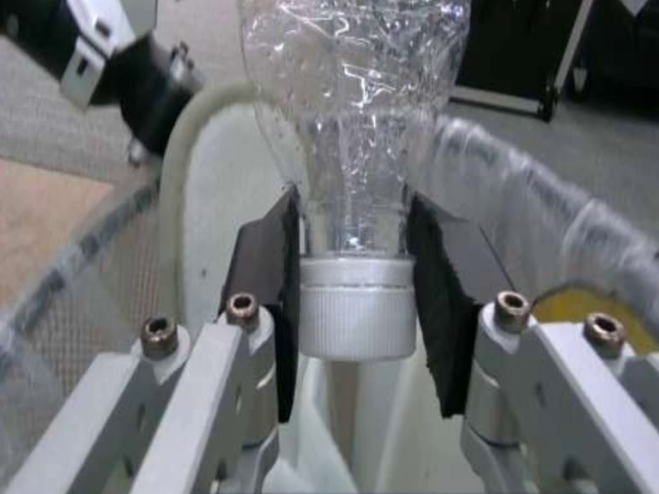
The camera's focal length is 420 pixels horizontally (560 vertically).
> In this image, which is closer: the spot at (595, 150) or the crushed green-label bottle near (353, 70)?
crushed green-label bottle near (353, 70)
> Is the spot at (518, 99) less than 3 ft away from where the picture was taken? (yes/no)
no
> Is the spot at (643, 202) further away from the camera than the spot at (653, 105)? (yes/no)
no
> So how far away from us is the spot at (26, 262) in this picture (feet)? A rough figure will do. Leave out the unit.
2
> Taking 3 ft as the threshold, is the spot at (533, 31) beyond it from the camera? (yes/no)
yes
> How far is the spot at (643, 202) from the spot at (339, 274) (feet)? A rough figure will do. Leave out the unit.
5
